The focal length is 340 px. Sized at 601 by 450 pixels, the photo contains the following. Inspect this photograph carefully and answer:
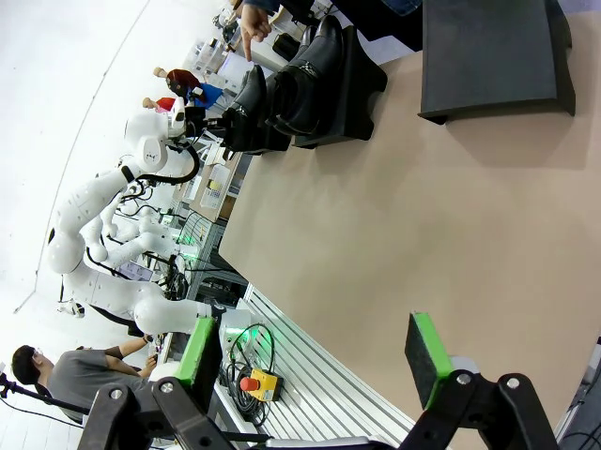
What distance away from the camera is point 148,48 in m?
2.718

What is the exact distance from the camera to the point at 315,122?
68.8cm

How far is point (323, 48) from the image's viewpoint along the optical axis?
24.90 inches

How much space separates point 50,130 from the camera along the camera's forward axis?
2454mm

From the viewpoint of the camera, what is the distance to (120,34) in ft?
8.405

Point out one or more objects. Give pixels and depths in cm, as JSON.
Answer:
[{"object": "stand", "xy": [493, 56], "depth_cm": 33.1}]

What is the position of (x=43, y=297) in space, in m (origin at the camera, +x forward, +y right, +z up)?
(2.623, -2.534, -0.651)

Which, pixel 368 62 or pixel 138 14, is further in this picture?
pixel 138 14

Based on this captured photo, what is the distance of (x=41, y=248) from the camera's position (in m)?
2.577

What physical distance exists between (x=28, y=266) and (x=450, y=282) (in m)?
3.545

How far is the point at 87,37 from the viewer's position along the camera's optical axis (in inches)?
95.42

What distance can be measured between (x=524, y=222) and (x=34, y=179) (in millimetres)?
3508

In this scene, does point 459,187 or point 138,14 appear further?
point 138,14

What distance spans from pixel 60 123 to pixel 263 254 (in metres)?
2.869

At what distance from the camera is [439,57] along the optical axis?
40.9cm

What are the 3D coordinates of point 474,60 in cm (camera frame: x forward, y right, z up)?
(35.6, 22.2, 21.9)

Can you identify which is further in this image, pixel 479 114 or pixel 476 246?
pixel 479 114

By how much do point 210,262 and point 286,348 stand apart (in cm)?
119.8
